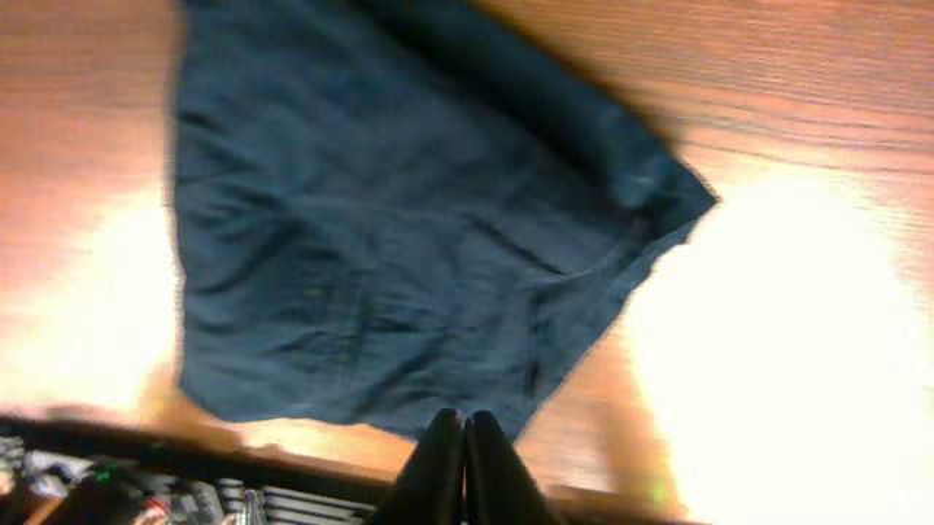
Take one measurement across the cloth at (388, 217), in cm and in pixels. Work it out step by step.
Physical size ≈ 27.5 cm
Edges: (175, 215), (691, 222)
Apparent size = sqrt((691 - 175)^2 + (222 - 215)^2) = 516 px
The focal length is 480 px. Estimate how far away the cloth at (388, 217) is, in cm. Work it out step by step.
Depth = focal length * physical size / apparent size = 480 * 27.5 / 516 = 25.6 cm
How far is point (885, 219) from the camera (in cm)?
23.9
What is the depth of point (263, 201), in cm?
25.1
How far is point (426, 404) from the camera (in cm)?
30.9
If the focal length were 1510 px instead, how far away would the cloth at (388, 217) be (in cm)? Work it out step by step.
Depth = focal length * physical size / apparent size = 1510 * 27.5 / 516 = 80.5 cm
